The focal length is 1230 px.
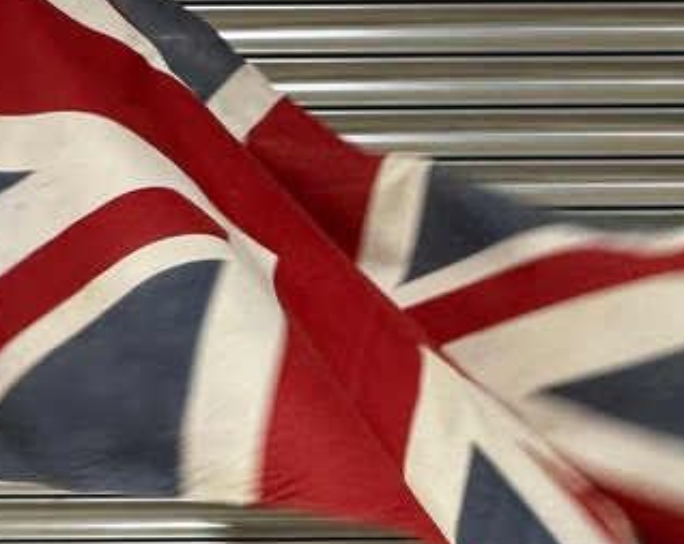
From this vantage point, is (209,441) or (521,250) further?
(521,250)

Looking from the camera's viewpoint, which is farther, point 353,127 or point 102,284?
point 353,127

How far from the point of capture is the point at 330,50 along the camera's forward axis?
237 centimetres

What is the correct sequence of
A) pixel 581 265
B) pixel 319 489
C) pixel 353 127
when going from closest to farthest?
pixel 319 489 < pixel 581 265 < pixel 353 127

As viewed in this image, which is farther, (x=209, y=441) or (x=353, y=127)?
(x=353, y=127)

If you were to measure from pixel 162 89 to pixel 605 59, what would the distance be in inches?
50.4

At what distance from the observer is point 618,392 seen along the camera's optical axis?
55.2 inches

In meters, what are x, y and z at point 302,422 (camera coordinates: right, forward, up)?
(-0.04, 1.20, -0.14)

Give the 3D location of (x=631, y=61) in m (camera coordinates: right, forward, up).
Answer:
(0.56, 2.44, 0.41)

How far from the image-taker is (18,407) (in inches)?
49.5

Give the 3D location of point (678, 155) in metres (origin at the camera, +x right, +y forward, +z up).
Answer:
(0.65, 2.46, 0.23)

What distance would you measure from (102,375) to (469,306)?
46 cm

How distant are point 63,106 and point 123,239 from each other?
0.57 ft

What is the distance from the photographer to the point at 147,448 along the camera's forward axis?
4.01ft

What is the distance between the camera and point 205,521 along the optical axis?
2.41 m

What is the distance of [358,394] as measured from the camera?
4.28 feet

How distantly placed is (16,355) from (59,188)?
182 mm

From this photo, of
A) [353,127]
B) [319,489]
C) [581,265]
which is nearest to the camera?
[319,489]

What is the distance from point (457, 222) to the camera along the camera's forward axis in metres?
1.48

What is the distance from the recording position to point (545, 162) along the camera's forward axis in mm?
2433

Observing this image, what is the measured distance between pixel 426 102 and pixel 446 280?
963 mm

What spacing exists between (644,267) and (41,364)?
66 centimetres

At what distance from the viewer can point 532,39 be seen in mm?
2408
